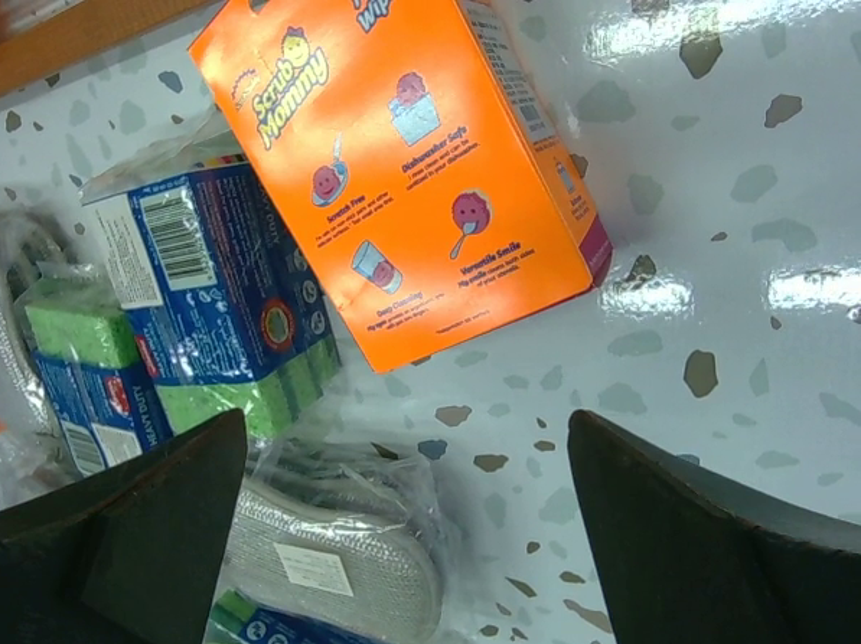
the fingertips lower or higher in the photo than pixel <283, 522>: higher
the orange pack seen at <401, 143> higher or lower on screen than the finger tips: higher
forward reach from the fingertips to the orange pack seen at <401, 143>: 0.10 meters
